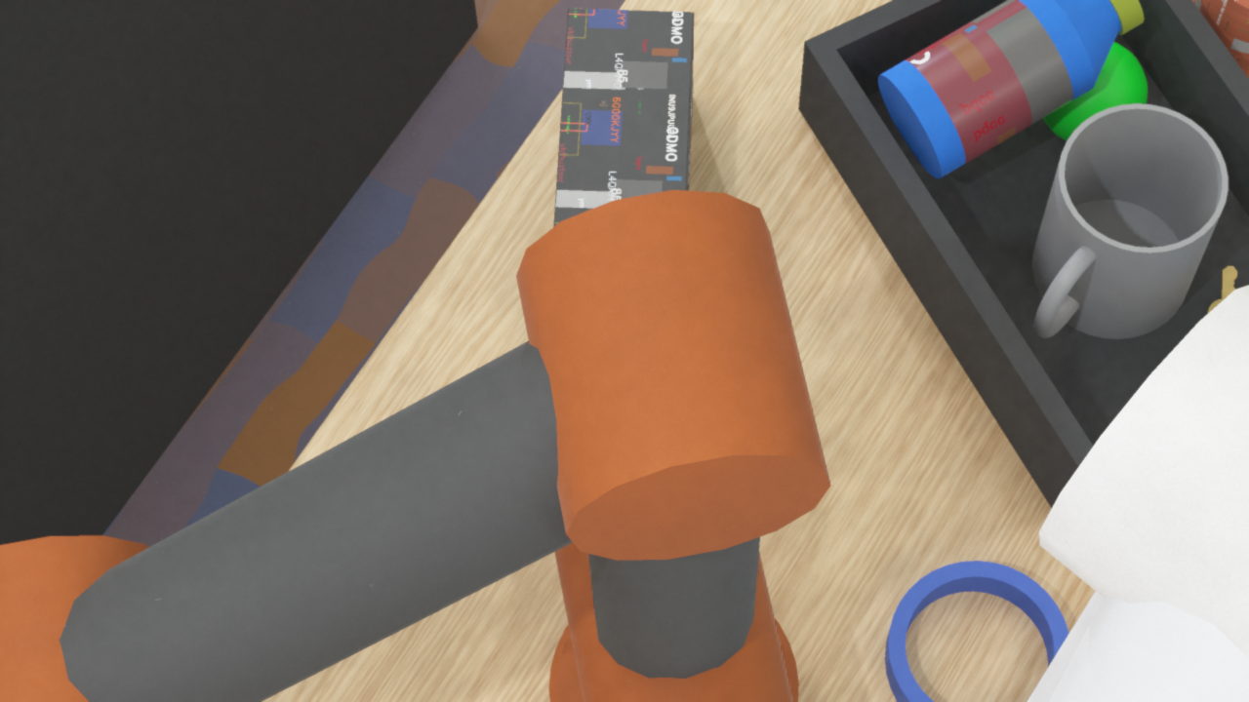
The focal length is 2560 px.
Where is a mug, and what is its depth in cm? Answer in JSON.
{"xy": [1132, 202], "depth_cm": 143.0}
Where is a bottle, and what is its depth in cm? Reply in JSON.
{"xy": [1000, 75], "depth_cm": 134.6}
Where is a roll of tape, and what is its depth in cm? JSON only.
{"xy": [968, 581], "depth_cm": 133.2}
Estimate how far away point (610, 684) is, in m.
1.174
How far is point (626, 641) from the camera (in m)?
1.130
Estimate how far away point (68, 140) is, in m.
1.642
